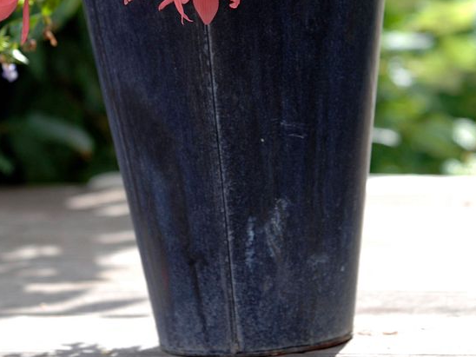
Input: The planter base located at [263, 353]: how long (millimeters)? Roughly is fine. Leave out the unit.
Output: 131
